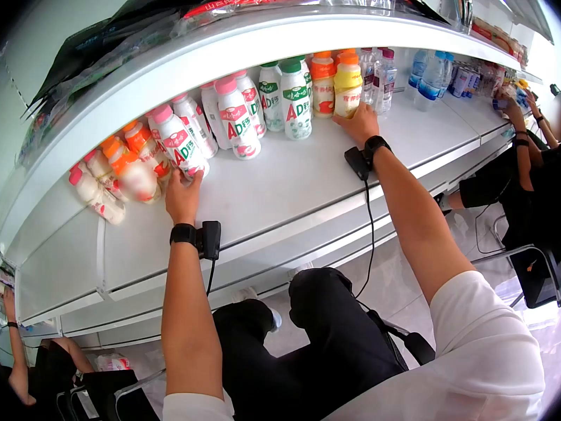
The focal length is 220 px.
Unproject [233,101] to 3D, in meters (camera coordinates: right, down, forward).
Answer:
(-0.090, -0.204, 0.363)

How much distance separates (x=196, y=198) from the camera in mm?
419

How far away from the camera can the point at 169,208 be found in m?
0.42

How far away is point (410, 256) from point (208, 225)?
34.0cm

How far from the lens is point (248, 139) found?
0.44m

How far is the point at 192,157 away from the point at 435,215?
1.518 ft

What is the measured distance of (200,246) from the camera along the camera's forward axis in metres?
0.37

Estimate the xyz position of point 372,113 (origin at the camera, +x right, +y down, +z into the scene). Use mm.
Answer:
(221, -235, 451)

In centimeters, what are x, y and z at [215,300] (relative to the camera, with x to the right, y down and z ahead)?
(-21.2, 29.0, 63.3)

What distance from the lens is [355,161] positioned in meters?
0.42

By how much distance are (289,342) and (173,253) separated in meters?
0.83

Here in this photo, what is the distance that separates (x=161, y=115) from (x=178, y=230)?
21.8 centimetres

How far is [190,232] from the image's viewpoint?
358 mm

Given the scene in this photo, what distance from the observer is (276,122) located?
50.1 cm

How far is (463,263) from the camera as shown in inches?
7.49

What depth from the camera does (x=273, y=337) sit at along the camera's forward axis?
3.023ft
